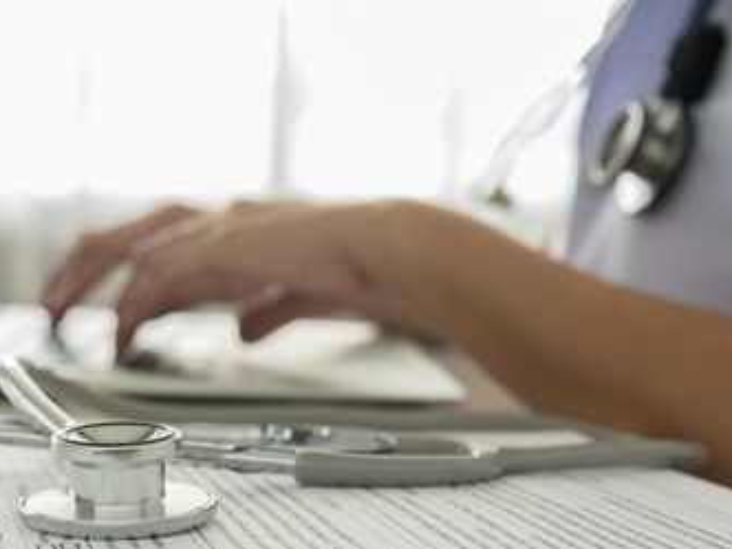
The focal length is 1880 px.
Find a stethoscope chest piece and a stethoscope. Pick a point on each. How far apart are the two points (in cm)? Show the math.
Stethoscope chest piece: at (117, 486), depth ≈ 45.5 cm
Stethoscope: at (311, 457), depth ≈ 49.6 cm
Difference in the image plane ≈ 4.8 cm
Depth difference = 49.6 − 45.5 = 4.1 cm
Total distance = √(difference in the image plane² + depth difference²) = √(4.8² + 4.1²) = 6.3 cm
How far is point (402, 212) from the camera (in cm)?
69.1
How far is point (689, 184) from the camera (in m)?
0.704
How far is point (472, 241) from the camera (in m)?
0.674
